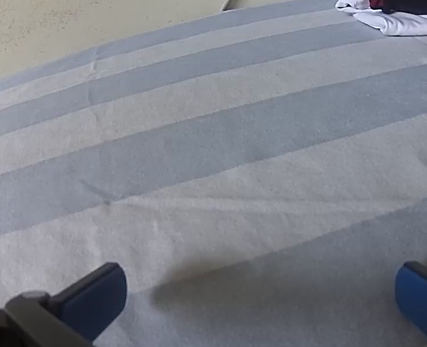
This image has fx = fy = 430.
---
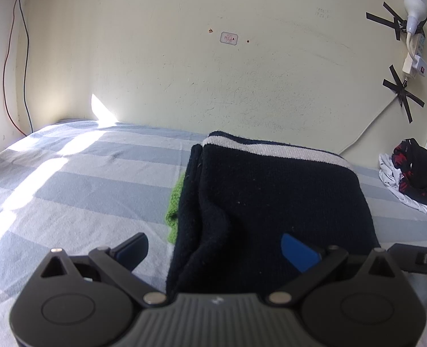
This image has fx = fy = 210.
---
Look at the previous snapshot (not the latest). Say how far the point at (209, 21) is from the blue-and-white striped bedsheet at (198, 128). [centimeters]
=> 23.4 cm
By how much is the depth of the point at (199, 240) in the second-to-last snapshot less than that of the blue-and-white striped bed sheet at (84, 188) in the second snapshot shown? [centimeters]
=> 3.4 cm
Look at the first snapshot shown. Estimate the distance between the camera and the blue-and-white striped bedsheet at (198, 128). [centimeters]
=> 25.9 cm
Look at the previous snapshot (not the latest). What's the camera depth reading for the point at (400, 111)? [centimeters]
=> 23.6 cm
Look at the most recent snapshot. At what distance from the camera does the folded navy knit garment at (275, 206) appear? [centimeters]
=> 14.6 cm
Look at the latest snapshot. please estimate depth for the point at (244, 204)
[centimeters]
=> 14.4 cm
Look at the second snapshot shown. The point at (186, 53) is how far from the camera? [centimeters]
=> 38.2 cm
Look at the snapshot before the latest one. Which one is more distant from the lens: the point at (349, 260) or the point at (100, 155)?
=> The point at (100, 155)
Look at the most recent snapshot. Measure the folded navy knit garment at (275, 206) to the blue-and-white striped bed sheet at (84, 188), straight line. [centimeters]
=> 21.2 cm
